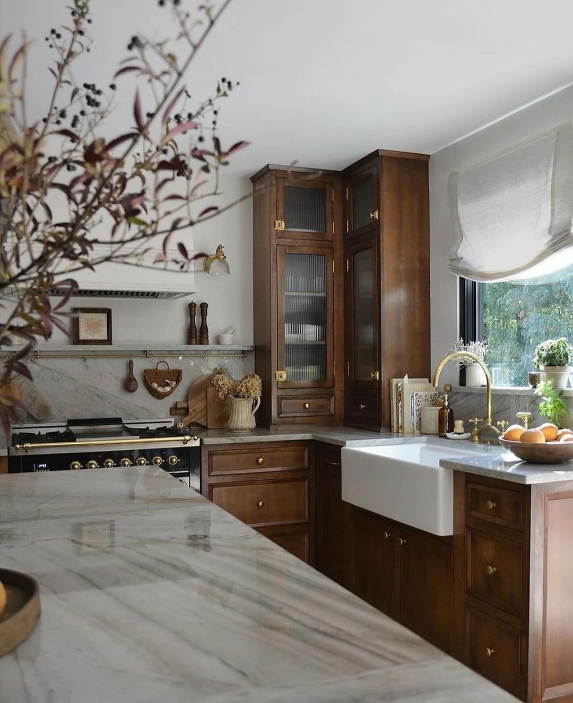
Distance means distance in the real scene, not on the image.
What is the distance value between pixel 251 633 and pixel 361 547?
2812mm

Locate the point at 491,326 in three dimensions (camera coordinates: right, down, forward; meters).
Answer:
(1.11, -0.14, 3.83)

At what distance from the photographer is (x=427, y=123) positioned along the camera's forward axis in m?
3.73

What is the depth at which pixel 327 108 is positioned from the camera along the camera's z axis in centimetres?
349

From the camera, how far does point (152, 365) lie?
180 inches

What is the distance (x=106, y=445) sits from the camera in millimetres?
3799

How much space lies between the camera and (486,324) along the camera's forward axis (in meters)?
3.87

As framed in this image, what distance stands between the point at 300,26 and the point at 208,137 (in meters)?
1.19

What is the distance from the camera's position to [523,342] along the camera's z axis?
11.8 feet

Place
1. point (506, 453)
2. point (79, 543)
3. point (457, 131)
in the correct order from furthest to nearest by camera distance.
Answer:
1. point (457, 131)
2. point (506, 453)
3. point (79, 543)

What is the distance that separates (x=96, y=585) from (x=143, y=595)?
4.2 inches

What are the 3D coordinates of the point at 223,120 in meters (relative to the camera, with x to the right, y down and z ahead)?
(-0.33, -1.20, 3.70)

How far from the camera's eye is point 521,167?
11.4 ft

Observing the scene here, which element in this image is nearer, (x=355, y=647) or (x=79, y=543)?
(x=355, y=647)

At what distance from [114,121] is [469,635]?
298 cm

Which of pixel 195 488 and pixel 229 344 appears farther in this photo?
pixel 229 344

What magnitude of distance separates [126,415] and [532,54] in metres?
3.06

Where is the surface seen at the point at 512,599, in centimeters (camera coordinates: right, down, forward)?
(82, 91, 259)

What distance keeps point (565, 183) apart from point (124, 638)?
292 cm

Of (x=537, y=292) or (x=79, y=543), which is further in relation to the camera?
(x=537, y=292)

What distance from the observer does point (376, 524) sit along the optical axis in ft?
11.5

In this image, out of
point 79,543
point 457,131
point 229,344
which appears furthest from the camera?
point 229,344

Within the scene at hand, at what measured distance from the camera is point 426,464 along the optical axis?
10.6ft
